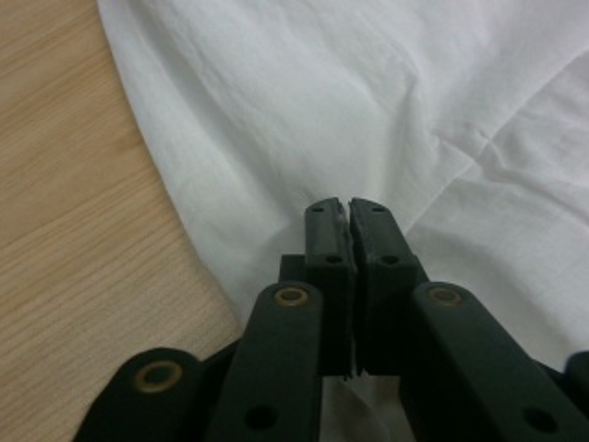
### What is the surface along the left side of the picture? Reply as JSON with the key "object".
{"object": "light brown wood-grain surface"}

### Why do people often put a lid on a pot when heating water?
A lid keeps the heat in, so the water boils sooner.

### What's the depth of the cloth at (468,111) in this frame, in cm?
That's 13.7 centimetres.

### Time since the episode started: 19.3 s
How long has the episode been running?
19.3 s

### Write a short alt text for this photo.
A closed black robot gripper points at wrinkled white fabric lying on a light wood-grain surface.

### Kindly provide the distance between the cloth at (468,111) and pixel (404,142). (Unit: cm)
3.5 centimetres

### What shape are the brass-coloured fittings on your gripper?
Round, like rings

